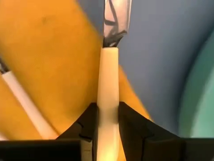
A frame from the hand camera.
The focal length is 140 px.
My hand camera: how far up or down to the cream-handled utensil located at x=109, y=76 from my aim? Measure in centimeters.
2.7 up

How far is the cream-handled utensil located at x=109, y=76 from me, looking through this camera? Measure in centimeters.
9.3

